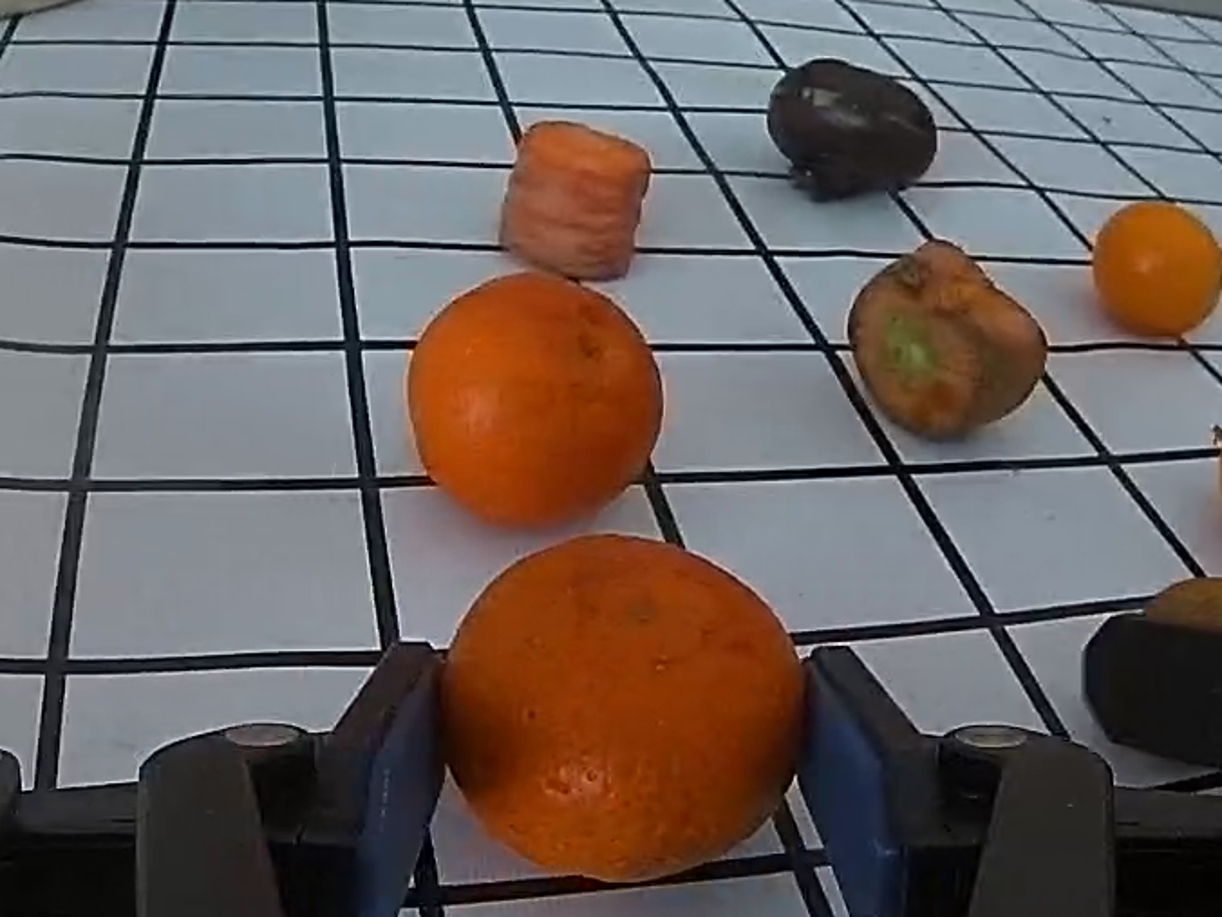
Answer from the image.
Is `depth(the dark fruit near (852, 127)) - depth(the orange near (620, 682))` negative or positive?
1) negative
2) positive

2)

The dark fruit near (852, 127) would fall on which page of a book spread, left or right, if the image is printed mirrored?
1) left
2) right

1)

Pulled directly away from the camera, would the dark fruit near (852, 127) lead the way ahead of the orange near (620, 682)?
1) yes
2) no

1)

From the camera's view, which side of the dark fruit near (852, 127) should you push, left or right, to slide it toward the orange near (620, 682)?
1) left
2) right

2)

